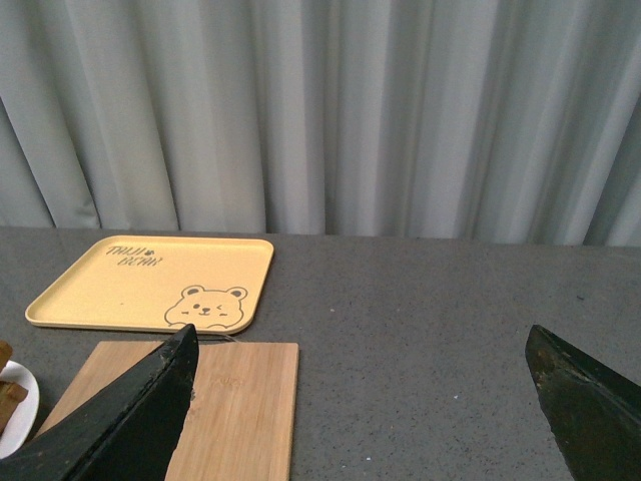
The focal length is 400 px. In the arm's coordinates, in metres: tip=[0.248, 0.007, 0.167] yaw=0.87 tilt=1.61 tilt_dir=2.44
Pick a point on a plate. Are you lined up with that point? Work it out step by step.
Plate: at (21, 423)
Spot straight below the gripper: below the image
Gap right in the image ≈ -0.306 m
Gap up in the image ≈ 0.178 m
Image right, in the arm's axes = (cos(yaw), sin(yaw)) = (cos(0.87), sin(0.87)) = (0.645, 0.764)
Image up, in the arm's axes = (-sin(yaw), cos(yaw)) = (-0.764, 0.645)
Move = gap right * image right + gap up * image up = -0.306 * (0.645, 0.764) + 0.178 * (-0.764, 0.645) = (-0.333, -0.119) m
Goal = tip + move = (0.248, 0.007) + (-0.333, -0.119) = (-0.085, -0.112) m
Length of the move = sqrt((-0.333)^2 + (-0.119)^2) = 0.354 m
Lined up (within 0.02 m)? 0.354 >= 0.02, so no
